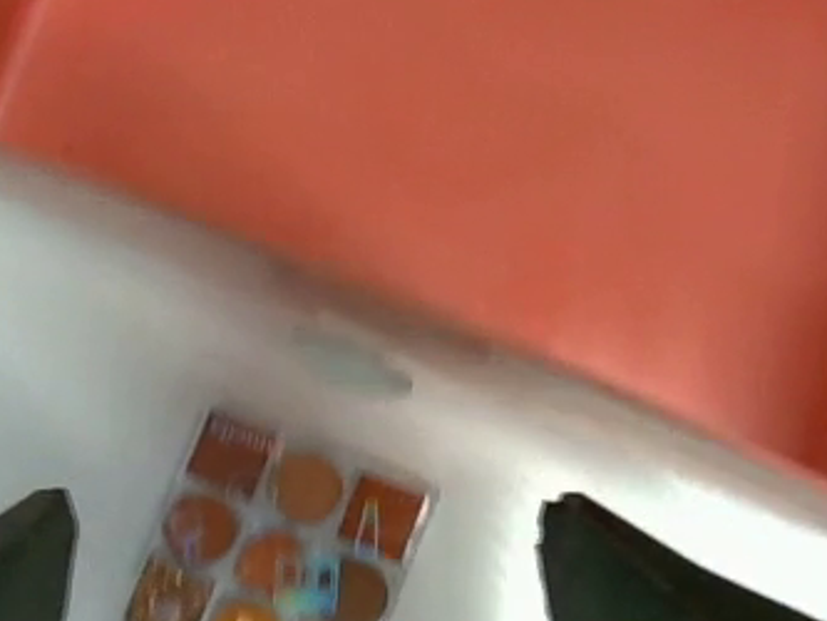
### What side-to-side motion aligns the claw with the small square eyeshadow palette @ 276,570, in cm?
0.9 centimetres to the left

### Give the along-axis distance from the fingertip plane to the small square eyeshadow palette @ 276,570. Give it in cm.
4.4 centimetres

